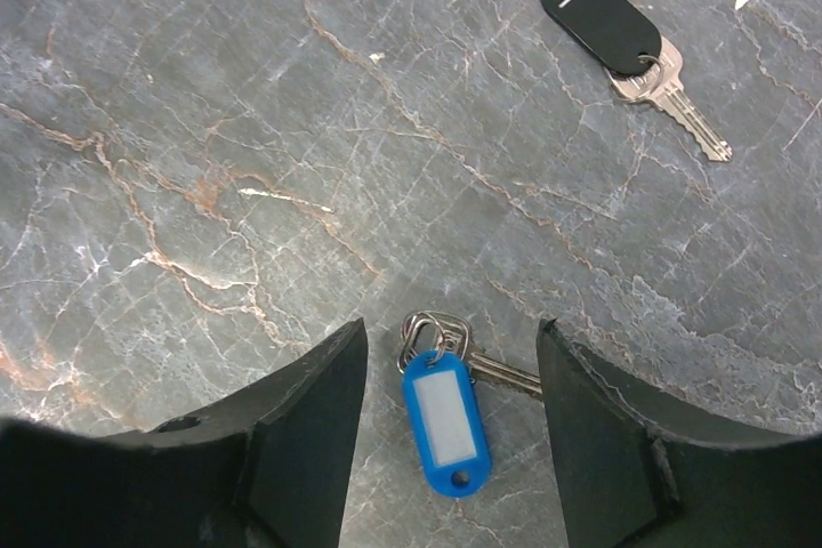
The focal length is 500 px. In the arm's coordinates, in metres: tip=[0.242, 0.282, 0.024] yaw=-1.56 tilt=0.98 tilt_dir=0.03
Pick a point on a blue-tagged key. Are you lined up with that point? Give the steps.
Blue-tagged key: at (445, 422)
Spot straight below the gripper: (452, 329)
Error right in the image ≈ -0.001 m
Error up in the image ≈ -0.029 m
Image right, in the arm's axes = (cos(yaw), sin(yaw)) = (cos(-1.56), sin(-1.56)) = (0.011, -1.000)
Image up, in the arm's axes = (-sin(yaw), cos(yaw)) = (1.000, 0.011)
Move = error right × image right + error up × image up = -0.001 × (0.011, -1.000) + (-0.029) × (1.000, 0.011) = (-0.029, 0.001) m
Goal = tip + move = (0.242, 0.282) + (-0.029, 0.001) = (0.213, 0.283) m
Length of the move = √((-0.029)² + 0.001²) = 0.029 m
Lined up (within 0.02 m)? 0.029 ≥ 0.02, so no
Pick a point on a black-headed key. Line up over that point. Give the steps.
Black-headed key: at (614, 29)
Spot straight below the gripper: (452, 329)
Error right in the image ≈ 0.055 m
Error up in the image ≈ 0.102 m
Image right, in the arm's axes = (cos(yaw), sin(yaw)) = (cos(-1.56), sin(-1.56)) = (0.011, -1.000)
Image up, in the arm's axes = (-sin(yaw), cos(yaw)) = (1.000, 0.011)
Move = error right × image right + error up × image up = 0.055 × (0.011, -1.000) + 0.102 × (1.000, 0.011) = (0.103, -0.054) m
Goal = tip + move = (0.242, 0.282) + (0.103, -0.054) = (0.345, 0.228) m
Length of the move = √(0.103² + (-0.054)²) = 0.116 m
Lined up before moving (within 0.02 m)? 0.116 ≥ 0.02, so no
